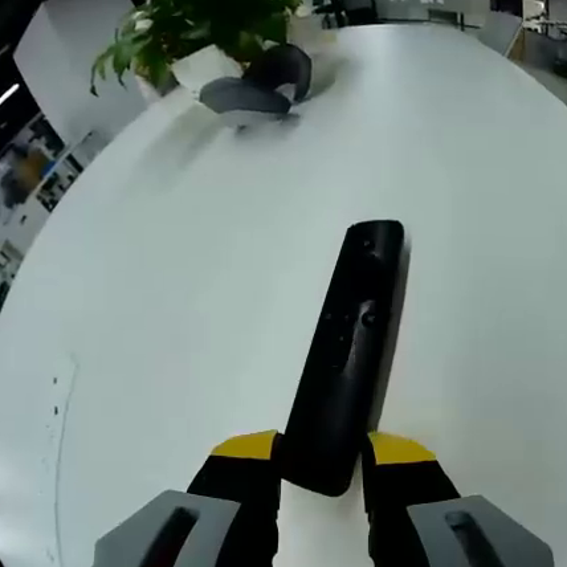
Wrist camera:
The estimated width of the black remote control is 3 cm.
